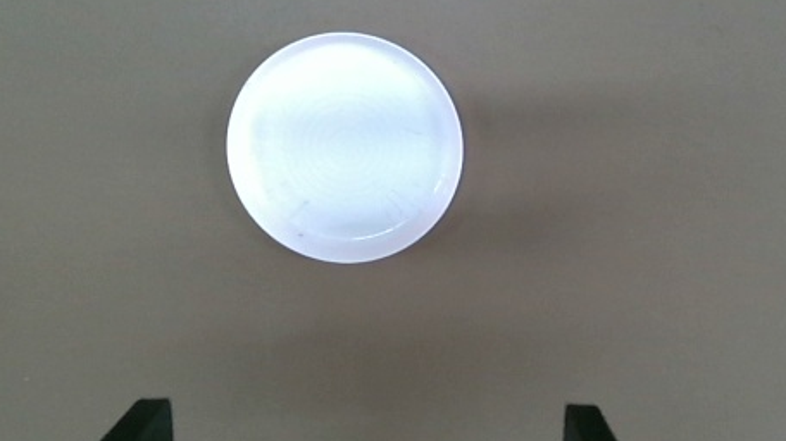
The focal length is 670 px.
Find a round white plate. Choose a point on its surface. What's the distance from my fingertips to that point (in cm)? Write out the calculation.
Where the fingertips would meet: at (374, 419), depth ≈ 16.4 cm
Round white plate: at (342, 135), depth ≈ 53.4 cm
Forward = object depth − fingertip depth = 53.4 − 16.4 = 37.0 cm
Right of the fingertips ≈ -5.0 cm
Down from the fingertips ≈ -9.3 cm
Straight-line distance = √(forward² + right² + down²) = √(37.0² + (-5.0)² + (-9.3)²) = 38.5 cm
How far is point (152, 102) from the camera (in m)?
0.53
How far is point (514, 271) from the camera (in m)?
0.57
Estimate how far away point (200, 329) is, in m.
0.58
